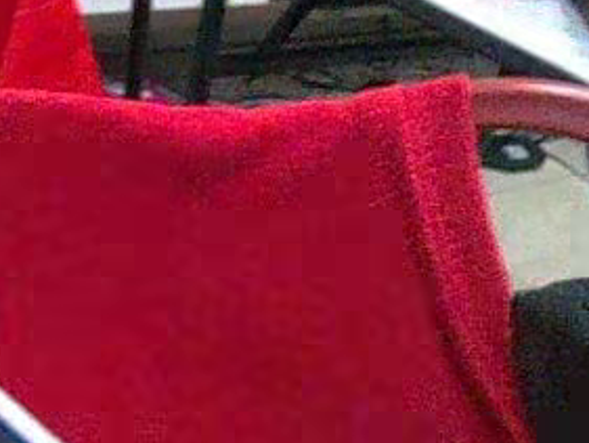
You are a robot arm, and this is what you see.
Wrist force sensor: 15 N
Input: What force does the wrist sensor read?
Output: 15 N
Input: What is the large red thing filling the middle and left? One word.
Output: Fabric
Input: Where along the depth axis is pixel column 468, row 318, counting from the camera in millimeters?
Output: It's roughly 132 millimeters from the lens.
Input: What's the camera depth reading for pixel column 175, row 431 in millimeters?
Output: I'd say 172 millimeters.
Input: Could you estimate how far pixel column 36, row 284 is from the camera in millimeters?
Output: It's 170 millimeters away.
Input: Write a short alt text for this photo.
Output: A blurry close-up of red cloth with a hemmed edge, with dark legs or bars and a pale floor behind it.
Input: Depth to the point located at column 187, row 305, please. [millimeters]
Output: Depth: 157 millimeters.
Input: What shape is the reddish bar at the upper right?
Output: Long and gently curved
